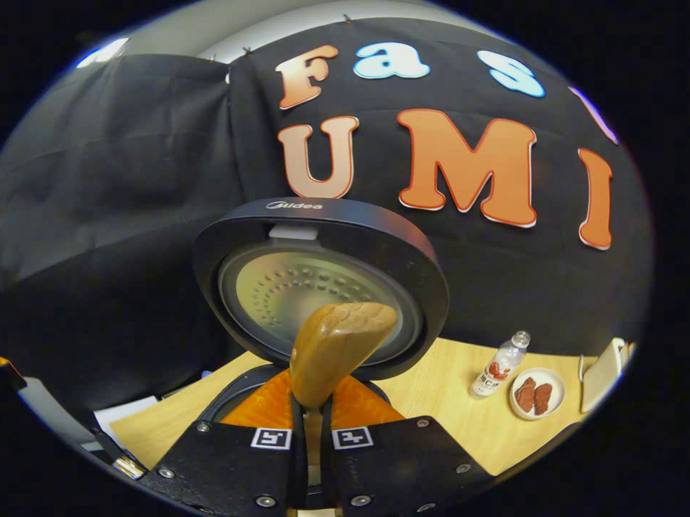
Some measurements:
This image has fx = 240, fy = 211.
Relative to the camera, the wooden spoon located at (335,352) sits at a depth of 8.0 centimetres.
Relative to the camera, the spot at pixel (312,337) sits at a depth of 8.0 centimetres.
Relative to the camera, the spot at pixel (343,363) sits at a depth of 8.3 centimetres.
Relative to the camera, the spot at pixel (369,335) sits at a depth of 8.0 centimetres.
Relative to the camera, the spot at pixel (176,295) sits at a depth of 77.2 centimetres.
Relative to the camera, the spot at pixel (223,424) sits at a depth of 5.6 centimetres.
From the viewpoint of this photo, the spot at pixel (439,139) is 45.4 centimetres away.
